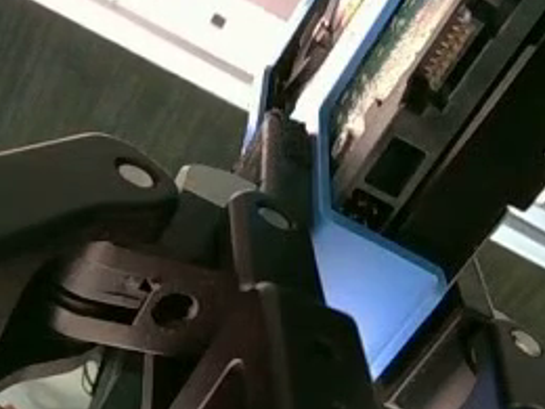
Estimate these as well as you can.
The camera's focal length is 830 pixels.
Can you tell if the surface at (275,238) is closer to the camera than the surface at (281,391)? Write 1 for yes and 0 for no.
0
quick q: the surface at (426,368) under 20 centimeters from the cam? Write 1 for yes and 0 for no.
1
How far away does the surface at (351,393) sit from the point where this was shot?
8.5 centimeters
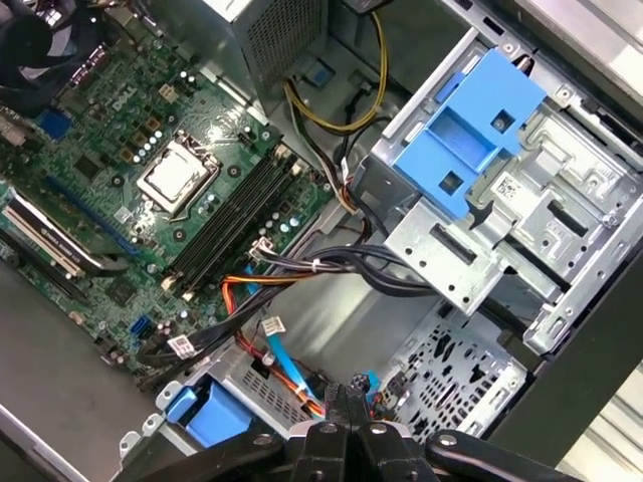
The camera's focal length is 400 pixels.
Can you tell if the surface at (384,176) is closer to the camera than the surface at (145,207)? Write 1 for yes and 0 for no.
1
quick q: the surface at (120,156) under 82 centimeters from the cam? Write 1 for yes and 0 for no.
1
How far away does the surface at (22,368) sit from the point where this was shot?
26.9 centimeters
